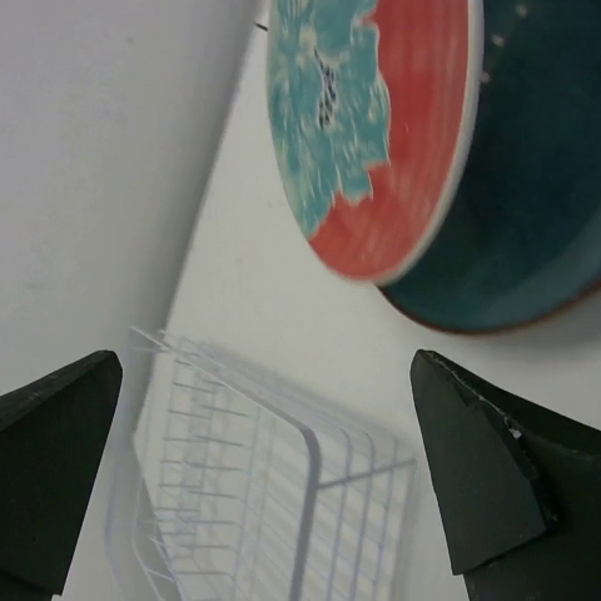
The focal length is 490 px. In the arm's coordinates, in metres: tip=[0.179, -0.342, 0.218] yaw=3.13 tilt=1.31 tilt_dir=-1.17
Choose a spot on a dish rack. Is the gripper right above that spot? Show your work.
Dish rack: pixel (254, 491)
Spot straight below the gripper: (594, 377)
Error right in the image ~ -0.369 m
Error up in the image ~ -0.106 m
Image right, in the arm's axes = (cos(yaw), sin(yaw)) = (cos(3.13), sin(3.13)) = (-1.000, 0.012)
Image up, in the arm's axes = (-sin(yaw), cos(yaw)) = (-0.012, -1.000)
Move = error right * image right + error up * image up = -0.369 * (-1.000, 0.012) + (-0.106) * (-0.012, -1.000) = (0.370, 0.102) m
New position = tip + move = (0.179, -0.342) + (0.370, 0.102) = (0.549, -0.240) m
Distance to move = sqrt(0.370**2 + 0.102**2) = 0.384 m
Lined up (within 0.02 m)? 0.384 >= 0.02, so no
